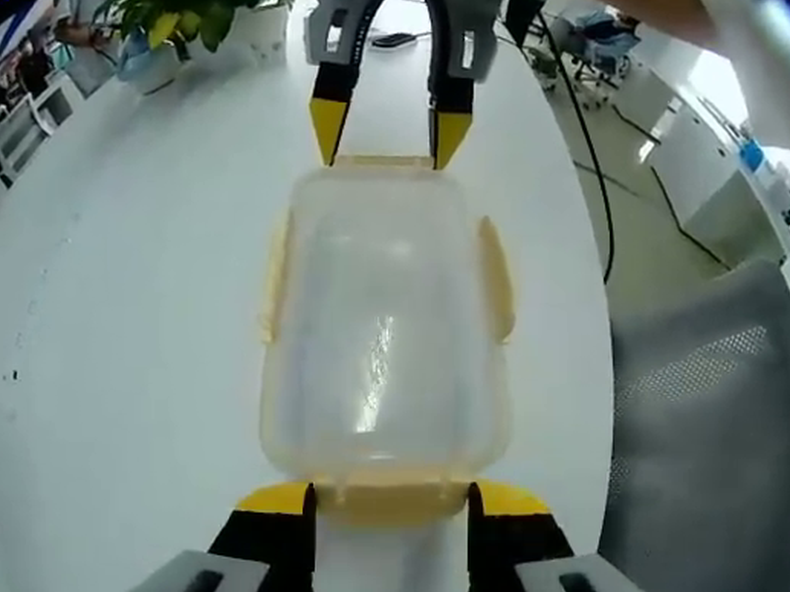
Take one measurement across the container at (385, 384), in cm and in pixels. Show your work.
Physical size ~ 16.1 cm
Opposite edges: (266, 325), (498, 325)
Size in the image = 498 - 266 = 232 px
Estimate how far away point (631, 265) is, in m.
1.343
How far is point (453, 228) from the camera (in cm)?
25.1
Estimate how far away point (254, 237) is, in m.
0.236
